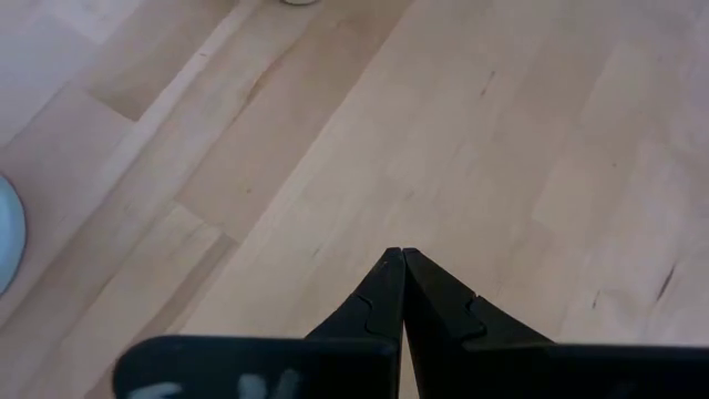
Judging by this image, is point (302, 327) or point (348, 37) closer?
point (302, 327)

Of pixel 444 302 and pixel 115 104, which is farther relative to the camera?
pixel 115 104

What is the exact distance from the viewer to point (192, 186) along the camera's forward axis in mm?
207

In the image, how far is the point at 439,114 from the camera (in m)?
0.233

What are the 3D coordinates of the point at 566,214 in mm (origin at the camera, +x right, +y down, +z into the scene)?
(134, 7, 229)

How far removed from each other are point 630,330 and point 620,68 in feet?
0.597

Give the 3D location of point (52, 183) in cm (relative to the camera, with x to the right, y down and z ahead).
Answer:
(-17.1, -1.1, 19.8)

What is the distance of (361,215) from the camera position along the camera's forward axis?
214 mm

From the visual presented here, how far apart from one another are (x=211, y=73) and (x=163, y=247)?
0.109 metres

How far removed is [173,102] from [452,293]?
0.683 ft

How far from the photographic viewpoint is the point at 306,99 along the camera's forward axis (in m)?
0.225

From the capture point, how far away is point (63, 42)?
215 mm

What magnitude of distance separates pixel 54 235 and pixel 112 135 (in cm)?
6.3

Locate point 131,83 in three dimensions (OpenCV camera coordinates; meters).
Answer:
(-0.137, -0.073, 0.215)

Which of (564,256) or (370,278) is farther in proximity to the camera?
(564,256)

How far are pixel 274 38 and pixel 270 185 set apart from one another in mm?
99

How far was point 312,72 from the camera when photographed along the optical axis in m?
0.229

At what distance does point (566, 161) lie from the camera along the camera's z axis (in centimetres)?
23.7

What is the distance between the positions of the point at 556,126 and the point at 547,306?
119 mm

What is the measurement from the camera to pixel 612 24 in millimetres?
264

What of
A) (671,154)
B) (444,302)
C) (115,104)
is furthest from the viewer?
(671,154)

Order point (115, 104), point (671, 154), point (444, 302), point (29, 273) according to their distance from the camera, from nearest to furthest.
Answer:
point (444, 302), point (29, 273), point (115, 104), point (671, 154)

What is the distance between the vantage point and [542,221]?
8.90 inches
